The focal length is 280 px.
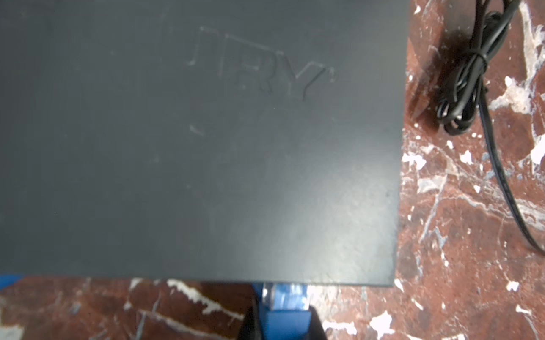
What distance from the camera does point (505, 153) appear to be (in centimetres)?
14.4

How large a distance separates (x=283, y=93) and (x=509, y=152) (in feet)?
0.455

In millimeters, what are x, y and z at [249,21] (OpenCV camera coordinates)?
(-6, -38, 76)

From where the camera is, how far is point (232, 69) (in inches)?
2.92

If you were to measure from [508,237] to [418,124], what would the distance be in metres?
0.078

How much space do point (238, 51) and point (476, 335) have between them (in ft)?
0.523

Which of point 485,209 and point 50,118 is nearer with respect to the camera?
point 50,118

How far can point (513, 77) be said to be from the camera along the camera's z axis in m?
0.147

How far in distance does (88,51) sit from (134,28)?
1.1cm

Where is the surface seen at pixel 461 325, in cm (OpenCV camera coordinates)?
(8.8, 6.8, 13.2)

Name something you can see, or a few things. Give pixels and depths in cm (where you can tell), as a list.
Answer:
- blue plug (282, 329): 7.8 cm
- bundled thin black cable (467, 91)

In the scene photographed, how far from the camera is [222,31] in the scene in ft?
0.242

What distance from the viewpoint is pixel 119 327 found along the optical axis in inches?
3.46

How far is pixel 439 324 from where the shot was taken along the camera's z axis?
0.127 metres

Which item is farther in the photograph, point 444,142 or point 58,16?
point 444,142

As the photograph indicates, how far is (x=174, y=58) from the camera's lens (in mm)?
70

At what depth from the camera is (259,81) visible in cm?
7.6

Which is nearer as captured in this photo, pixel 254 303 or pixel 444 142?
pixel 254 303
